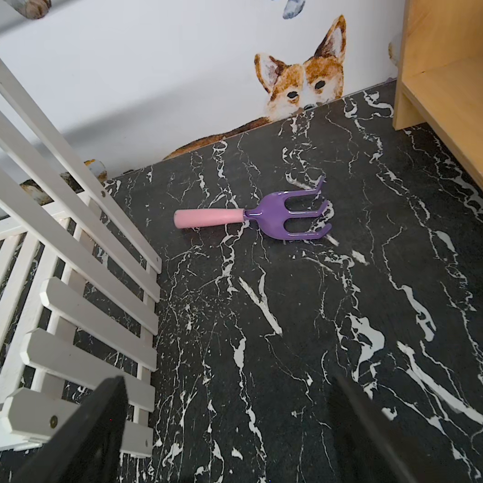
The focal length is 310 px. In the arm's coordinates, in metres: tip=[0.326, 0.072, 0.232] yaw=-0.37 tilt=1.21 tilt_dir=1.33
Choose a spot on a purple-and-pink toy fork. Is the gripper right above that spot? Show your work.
Purple-and-pink toy fork: at (270, 213)
Going straight down, the gripper lands at: (315, 467)
Gap right in the image ≈ -0.012 m
Gap up in the image ≈ 0.244 m
Image right, in the arm's axes = (cos(yaw), sin(yaw)) = (cos(-0.37), sin(-0.37)) = (0.932, -0.362)
Image up, in the arm's axes = (-sin(yaw), cos(yaw)) = (0.362, 0.932)
Move = gap right · image right + gap up · image up = -0.012 · (0.932, -0.362) + 0.244 · (0.362, 0.932) = (0.077, 0.232) m
Goal = tip + move = (0.326, 0.072) + (0.077, 0.232) = (0.403, 0.304) m
Distance to move = √(0.077² + 0.232²) = 0.244 m
Lined up (within 0.02 m)? 0.244 ≥ 0.02, so no
